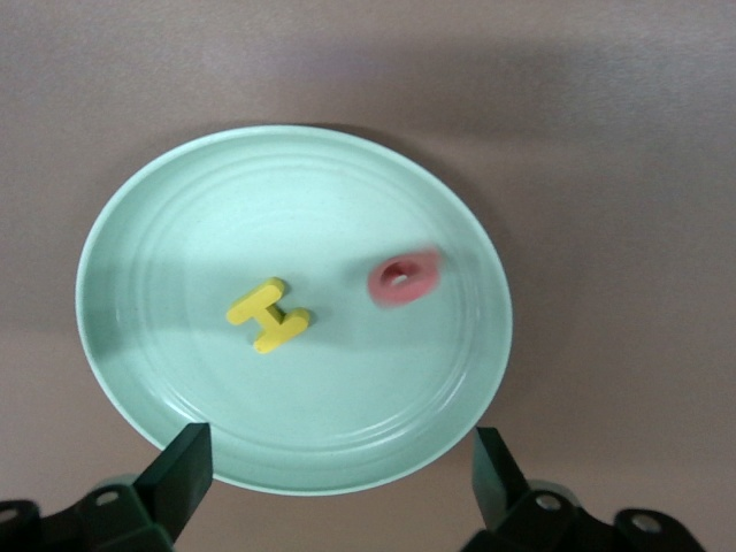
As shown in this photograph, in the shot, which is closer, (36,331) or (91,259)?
(91,259)

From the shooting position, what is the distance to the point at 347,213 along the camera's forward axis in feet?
0.666

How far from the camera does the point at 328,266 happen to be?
0.705 ft

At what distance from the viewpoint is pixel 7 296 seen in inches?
8.80

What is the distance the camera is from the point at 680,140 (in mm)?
195

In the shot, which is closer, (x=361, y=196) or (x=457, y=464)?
(x=361, y=196)

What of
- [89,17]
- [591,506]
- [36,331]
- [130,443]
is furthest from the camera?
[591,506]

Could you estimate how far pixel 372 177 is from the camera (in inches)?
7.57

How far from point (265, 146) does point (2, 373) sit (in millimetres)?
202

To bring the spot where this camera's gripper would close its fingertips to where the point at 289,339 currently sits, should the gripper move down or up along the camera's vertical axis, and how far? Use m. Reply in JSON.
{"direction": "up", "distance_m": 0.033}

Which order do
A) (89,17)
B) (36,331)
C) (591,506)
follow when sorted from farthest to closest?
(591,506)
(36,331)
(89,17)

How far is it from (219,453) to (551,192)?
22.1 cm

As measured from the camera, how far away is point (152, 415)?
0.231 meters

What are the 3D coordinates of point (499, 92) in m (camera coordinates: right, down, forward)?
(0.054, -0.079, 0.186)

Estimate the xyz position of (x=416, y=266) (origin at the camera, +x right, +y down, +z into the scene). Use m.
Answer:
(0.021, -0.007, 0.209)

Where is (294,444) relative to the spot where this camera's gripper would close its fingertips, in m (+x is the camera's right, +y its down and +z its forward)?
(-0.034, 0.032, 0.092)

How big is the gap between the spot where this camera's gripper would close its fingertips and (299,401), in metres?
0.089

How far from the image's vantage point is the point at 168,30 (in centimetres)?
17.4

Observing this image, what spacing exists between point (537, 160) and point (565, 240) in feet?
0.140

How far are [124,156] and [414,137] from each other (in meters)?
0.127

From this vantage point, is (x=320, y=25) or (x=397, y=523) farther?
(x=397, y=523)

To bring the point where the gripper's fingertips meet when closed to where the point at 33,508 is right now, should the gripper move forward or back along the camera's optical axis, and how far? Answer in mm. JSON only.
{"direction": "back", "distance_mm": 64}

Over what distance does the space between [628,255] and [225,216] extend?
194mm

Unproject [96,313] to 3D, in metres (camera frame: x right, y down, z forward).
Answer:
(-0.127, 0.015, 0.204)

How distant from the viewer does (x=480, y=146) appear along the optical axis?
19.5cm

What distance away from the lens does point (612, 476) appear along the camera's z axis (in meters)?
0.284

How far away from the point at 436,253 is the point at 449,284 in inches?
0.68
